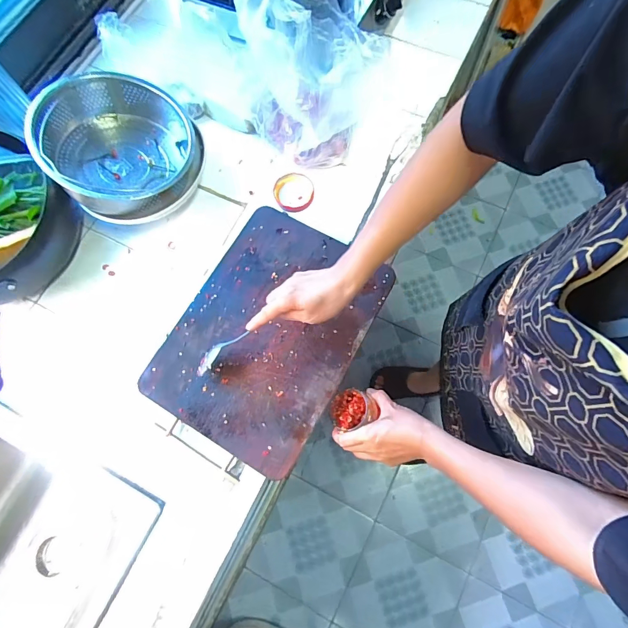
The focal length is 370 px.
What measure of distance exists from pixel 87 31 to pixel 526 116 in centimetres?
90.5

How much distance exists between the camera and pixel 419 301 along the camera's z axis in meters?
1.381

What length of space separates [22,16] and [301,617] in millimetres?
1622

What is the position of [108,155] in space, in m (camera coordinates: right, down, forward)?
(-0.330, -0.255, 0.600)

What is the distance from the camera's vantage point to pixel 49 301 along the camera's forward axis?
1.977 feet

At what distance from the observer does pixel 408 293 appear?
1.389 m

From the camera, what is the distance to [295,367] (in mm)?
535

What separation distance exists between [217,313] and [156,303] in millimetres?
129

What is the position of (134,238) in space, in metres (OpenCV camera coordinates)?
(-0.303, -0.128, 0.630)

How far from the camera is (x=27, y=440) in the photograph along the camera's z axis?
1.831 feet

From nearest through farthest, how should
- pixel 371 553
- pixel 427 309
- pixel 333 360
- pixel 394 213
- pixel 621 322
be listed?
pixel 621 322 → pixel 394 213 → pixel 333 360 → pixel 371 553 → pixel 427 309

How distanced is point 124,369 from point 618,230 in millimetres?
623

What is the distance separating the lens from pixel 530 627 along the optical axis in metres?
1.089

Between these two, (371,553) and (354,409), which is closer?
(354,409)

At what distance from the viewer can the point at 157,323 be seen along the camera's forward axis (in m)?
0.609

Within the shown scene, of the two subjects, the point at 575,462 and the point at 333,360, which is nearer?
the point at 575,462

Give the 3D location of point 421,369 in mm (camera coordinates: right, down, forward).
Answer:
(366, 188, 1266)

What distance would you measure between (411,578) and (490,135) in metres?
1.271

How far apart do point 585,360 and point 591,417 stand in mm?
73

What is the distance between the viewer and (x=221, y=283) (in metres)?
0.575

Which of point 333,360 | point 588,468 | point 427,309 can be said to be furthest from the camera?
point 427,309

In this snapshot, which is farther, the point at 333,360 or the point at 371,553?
the point at 371,553

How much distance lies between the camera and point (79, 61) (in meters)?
0.772
